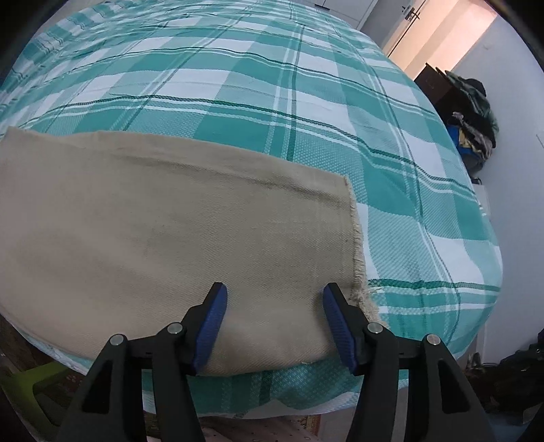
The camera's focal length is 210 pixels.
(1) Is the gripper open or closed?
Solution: The gripper is open.
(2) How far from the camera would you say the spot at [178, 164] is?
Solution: Approximately 13.5 centimeters
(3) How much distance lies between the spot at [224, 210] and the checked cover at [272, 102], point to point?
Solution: Approximately 16.2 centimeters
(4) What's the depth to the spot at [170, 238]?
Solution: Approximately 11.4 centimeters
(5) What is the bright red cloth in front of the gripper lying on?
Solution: The cloth is brownish-grey, not red; it lies on a checked cover.
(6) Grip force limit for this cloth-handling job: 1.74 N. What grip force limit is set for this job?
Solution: 1.74 N
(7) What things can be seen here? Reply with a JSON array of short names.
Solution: ["brownish-grey cloth", "green and white checked cover", "black gripper fingers", "dark pile of items in the background", "pale floor"]
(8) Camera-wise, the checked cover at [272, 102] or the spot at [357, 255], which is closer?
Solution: The spot at [357, 255]
